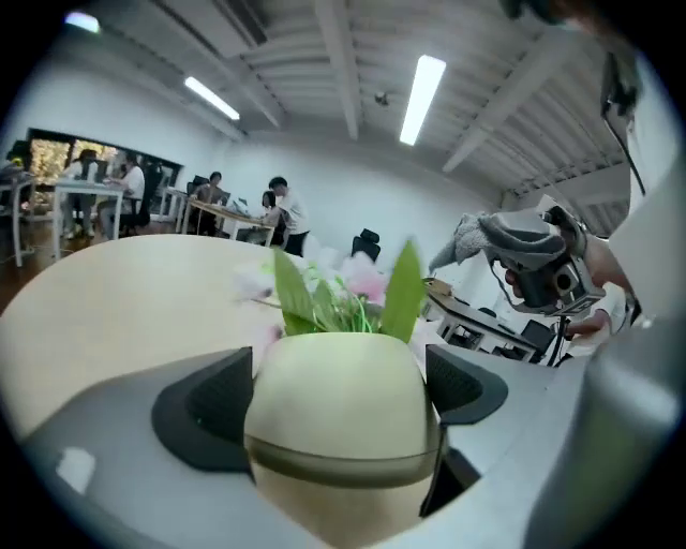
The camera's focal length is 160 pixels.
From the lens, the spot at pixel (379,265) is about 296 cm away.
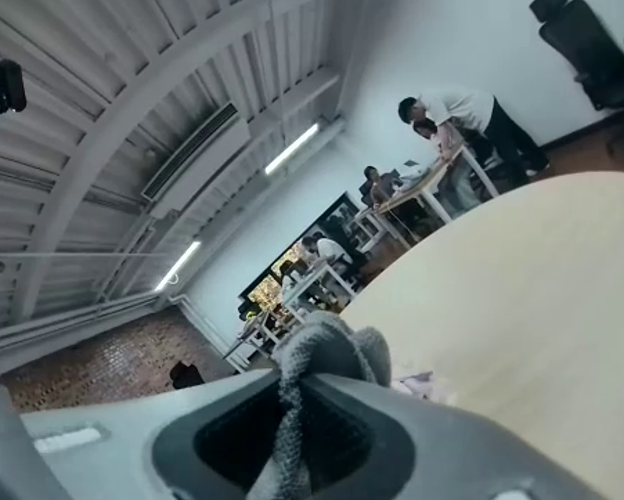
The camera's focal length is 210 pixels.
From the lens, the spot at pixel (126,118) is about 113 cm away.
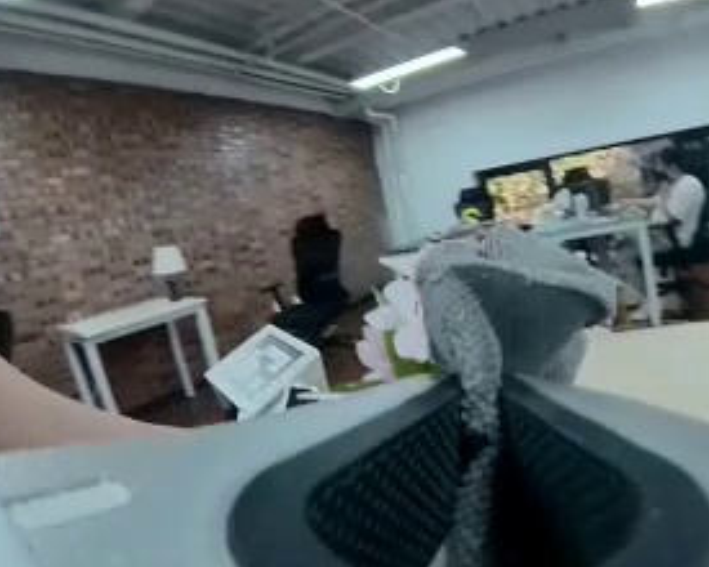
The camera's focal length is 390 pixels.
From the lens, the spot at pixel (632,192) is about 353 cm away.
